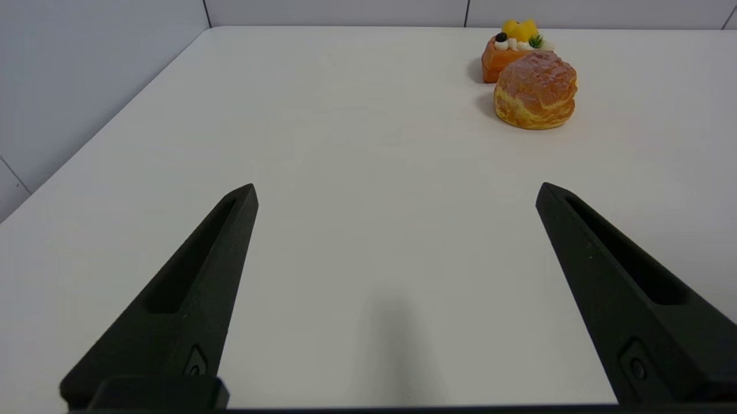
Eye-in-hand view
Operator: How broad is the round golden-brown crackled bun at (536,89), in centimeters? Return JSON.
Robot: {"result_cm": 6.8}
